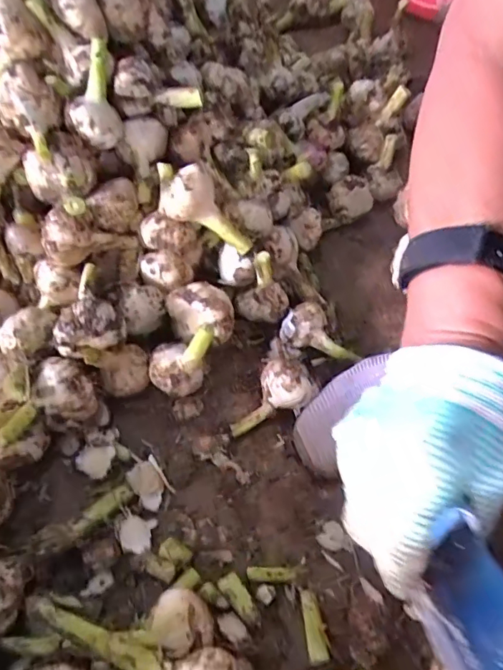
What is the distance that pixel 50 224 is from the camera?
17.02 inches

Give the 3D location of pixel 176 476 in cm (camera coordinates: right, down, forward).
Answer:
(-6.3, 12.0, 41.3)

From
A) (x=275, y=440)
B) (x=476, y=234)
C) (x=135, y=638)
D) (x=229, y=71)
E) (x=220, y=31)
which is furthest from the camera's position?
(x=220, y=31)

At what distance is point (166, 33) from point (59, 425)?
1.404 ft

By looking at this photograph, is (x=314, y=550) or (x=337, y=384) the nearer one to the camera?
(x=314, y=550)

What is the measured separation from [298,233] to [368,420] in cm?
34.6

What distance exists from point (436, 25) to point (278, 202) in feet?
2.068

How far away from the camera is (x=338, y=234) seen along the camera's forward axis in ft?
1.965

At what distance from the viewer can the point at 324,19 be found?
3.236ft

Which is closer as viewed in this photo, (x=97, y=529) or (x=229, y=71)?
(x=97, y=529)

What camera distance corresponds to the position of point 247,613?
0.346m

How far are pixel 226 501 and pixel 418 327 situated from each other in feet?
0.742

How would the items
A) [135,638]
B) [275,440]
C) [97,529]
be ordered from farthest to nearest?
1. [275,440]
2. [97,529]
3. [135,638]

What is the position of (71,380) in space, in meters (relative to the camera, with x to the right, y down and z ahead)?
(-0.149, 0.038, 0.410)

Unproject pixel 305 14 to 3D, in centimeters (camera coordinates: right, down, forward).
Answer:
(10.1, -60.5, 98.0)

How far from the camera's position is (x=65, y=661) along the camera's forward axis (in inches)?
12.09

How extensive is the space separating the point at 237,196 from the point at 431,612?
42.0 centimetres

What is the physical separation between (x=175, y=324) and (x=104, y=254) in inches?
3.77

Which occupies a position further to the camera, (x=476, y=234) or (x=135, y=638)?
(x=135, y=638)

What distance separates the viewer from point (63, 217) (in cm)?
42.7

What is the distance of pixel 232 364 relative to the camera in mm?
486

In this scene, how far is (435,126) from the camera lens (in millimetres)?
285

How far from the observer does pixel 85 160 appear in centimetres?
44.3
